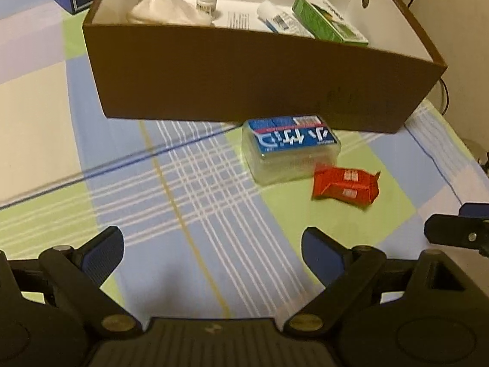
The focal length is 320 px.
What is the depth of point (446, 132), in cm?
35.8
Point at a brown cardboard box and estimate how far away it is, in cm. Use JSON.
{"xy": [255, 87], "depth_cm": 28.3}
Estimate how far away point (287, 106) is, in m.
0.306
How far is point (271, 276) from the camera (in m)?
0.248
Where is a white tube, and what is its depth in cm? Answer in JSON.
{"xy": [281, 21], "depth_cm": 40.6}
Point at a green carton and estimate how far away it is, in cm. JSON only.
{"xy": [328, 19], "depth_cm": 39.6}
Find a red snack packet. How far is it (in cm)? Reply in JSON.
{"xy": [345, 184], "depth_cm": 27.1}
